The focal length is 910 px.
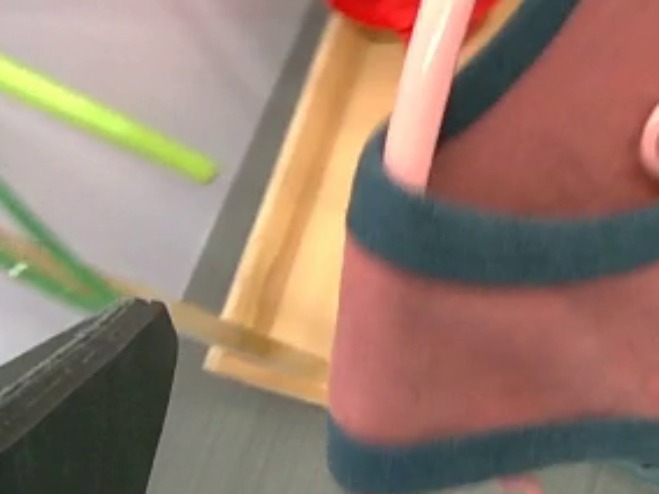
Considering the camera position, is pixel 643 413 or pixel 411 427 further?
pixel 643 413

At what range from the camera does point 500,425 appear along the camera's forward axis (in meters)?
0.213

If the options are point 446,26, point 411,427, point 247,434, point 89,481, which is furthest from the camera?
point 247,434

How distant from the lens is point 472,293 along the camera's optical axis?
19.3 centimetres

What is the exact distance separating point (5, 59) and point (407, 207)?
0.663 metres

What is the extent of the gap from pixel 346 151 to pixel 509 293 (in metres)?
0.659

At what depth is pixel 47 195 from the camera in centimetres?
81.4

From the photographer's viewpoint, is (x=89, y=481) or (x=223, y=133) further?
(x=223, y=133)

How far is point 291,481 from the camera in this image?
0.765m

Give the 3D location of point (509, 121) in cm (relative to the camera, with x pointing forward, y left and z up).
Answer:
(20.7, -4.2, 2.9)

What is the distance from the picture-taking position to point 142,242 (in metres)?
0.891

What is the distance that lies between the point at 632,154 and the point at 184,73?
71.0 centimetres

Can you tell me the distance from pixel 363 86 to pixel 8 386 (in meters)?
0.780

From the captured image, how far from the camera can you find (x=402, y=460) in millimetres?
202

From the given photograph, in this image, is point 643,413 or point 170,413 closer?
point 643,413

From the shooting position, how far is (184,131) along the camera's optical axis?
901mm

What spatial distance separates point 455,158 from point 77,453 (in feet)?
0.371

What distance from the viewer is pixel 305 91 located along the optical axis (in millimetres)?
850

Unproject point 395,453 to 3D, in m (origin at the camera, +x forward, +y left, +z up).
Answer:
(0.201, -0.015, -0.045)

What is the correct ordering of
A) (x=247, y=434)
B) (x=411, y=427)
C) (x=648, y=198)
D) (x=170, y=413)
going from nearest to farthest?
(x=411, y=427) → (x=648, y=198) → (x=247, y=434) → (x=170, y=413)

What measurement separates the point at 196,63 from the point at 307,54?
0.123m

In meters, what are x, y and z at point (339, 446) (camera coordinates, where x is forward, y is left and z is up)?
(0.201, -0.003, -0.043)

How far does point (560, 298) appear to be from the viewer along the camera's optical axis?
0.682ft
